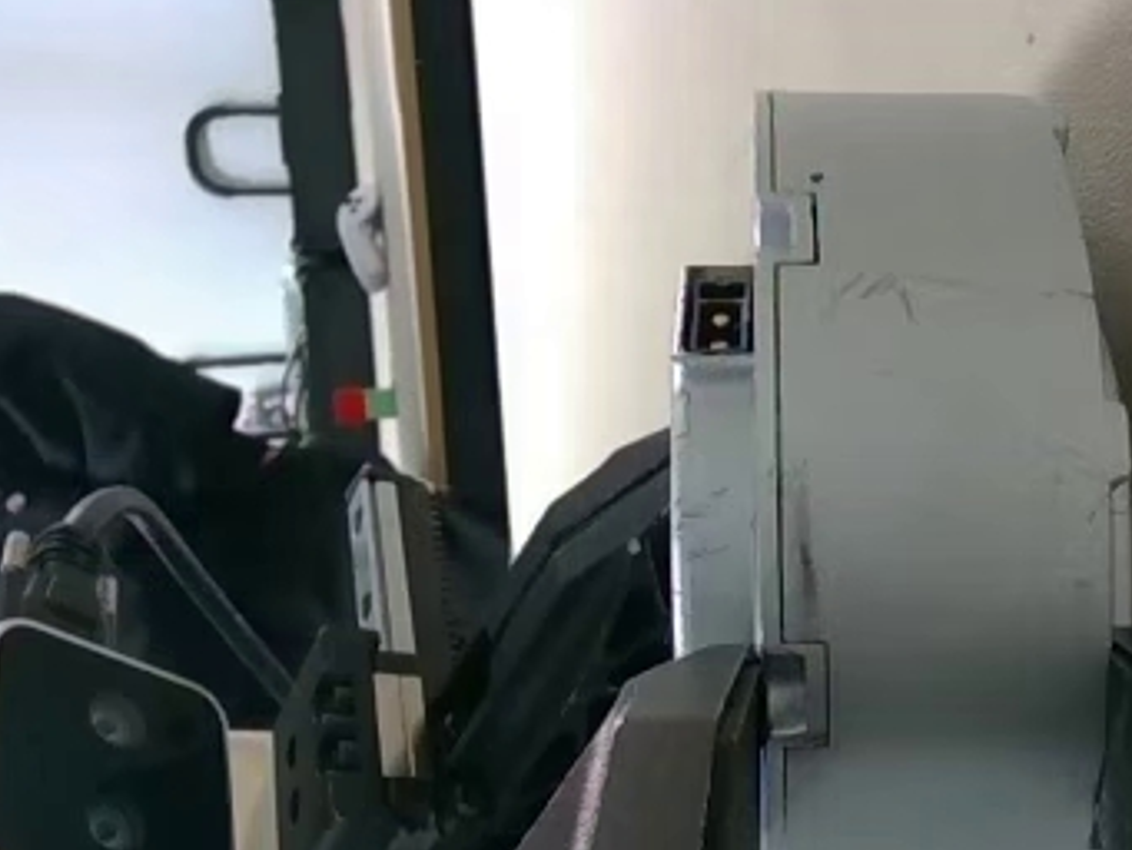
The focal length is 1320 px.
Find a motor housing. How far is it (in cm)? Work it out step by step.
Location: (937, 576)
Edge pixels: (678, 557), (1130, 557)
Size in the image = 1130 − 678 = 452 px
Physical size ≈ 3.4 cm
Depth = focal length × physical size ÷ size in the image = 1320 × 3.4 ÷ 452 = 9.9 cm
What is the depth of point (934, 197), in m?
0.109
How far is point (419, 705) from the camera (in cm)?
19.8
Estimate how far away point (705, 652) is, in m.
0.096
